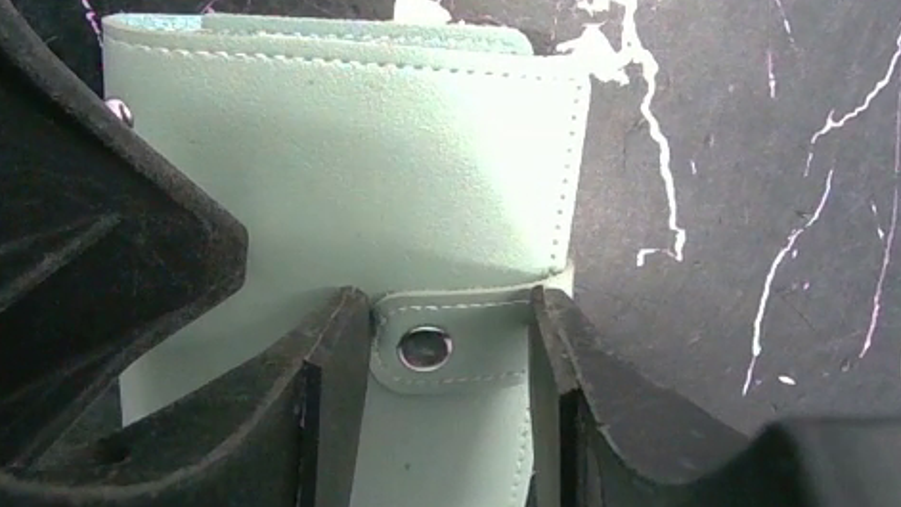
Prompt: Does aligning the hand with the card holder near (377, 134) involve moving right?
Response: No

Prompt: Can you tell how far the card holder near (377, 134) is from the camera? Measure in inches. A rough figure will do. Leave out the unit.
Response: 5

